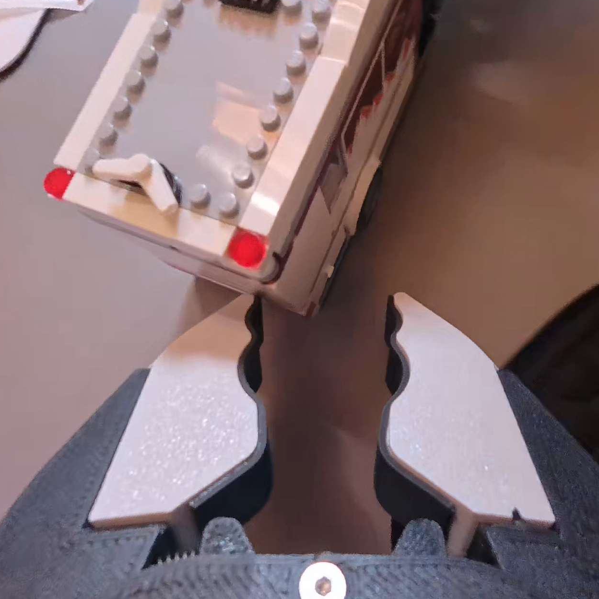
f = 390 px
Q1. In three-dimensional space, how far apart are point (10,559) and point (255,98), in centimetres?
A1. around 10.2 cm

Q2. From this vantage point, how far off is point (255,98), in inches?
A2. around 4.0 in

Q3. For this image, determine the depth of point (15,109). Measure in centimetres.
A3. around 23.7 cm

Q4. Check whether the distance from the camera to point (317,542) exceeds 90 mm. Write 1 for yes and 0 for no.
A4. 1

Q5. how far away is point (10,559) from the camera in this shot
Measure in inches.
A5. around 2.2 in

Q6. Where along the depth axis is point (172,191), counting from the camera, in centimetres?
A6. around 9.5 cm

